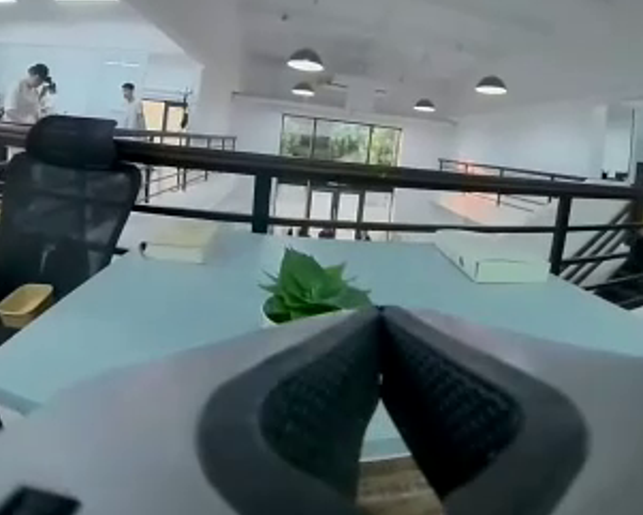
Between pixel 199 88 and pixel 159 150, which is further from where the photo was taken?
pixel 199 88

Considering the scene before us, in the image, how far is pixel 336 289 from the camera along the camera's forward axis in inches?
17.74

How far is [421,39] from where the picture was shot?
4.896m

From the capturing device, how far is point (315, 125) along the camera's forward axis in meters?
7.406

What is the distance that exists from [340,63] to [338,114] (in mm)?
1303

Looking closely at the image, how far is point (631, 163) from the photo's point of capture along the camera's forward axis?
12.685 ft

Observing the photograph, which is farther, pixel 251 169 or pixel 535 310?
pixel 251 169

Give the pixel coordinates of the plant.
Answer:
(315, 289)

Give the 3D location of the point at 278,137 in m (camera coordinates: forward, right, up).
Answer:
(7.542, -1.115, 2.863)

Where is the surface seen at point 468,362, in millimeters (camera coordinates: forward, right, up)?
(77, 35, -28)

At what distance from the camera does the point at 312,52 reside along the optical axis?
12.277 feet

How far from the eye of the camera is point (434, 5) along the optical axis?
366.7cm

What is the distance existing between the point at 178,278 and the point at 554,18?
5.836 meters

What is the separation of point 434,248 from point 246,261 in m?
0.623

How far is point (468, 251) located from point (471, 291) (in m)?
0.149

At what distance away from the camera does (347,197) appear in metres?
8.833

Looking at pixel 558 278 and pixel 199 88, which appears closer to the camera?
pixel 558 278

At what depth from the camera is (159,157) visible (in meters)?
1.037
